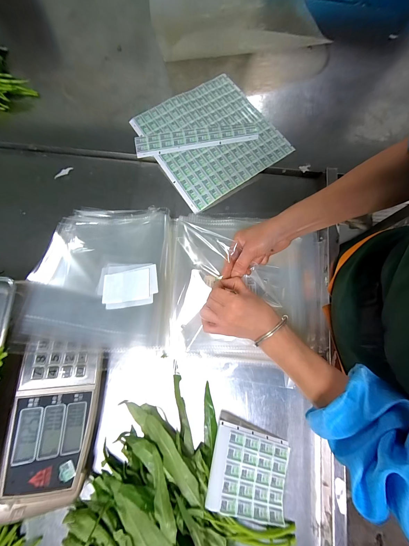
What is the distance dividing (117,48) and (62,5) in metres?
0.311

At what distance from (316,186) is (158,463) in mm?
617

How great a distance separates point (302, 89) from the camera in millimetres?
570

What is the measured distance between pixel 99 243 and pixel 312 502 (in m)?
0.597

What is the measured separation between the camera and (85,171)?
0.527m

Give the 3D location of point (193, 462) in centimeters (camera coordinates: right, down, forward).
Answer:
(-1.7, 31.2, 37.3)

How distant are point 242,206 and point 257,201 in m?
0.039

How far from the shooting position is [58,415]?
35.8 centimetres

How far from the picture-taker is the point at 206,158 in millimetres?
517

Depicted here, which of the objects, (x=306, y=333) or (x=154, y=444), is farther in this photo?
(x=306, y=333)

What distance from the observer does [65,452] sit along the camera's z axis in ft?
1.155

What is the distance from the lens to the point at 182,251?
442mm

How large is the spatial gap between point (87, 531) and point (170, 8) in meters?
1.151

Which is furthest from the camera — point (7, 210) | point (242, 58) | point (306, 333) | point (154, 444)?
point (242, 58)

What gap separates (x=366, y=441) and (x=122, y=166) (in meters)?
0.622

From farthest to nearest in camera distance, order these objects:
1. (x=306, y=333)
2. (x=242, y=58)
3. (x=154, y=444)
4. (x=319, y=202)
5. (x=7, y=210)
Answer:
(x=242, y=58) > (x=7, y=210) > (x=306, y=333) > (x=154, y=444) > (x=319, y=202)

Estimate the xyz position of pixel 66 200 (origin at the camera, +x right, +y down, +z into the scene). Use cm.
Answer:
(-30.9, -16.1, 50.7)

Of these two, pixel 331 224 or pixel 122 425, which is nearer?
pixel 331 224

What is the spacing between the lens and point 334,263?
441 mm

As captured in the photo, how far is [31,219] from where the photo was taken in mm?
497

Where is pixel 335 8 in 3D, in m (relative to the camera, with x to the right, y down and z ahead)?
(0.389, -0.782, 0.670)

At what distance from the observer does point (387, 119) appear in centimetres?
55.3

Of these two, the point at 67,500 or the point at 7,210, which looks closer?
the point at 67,500
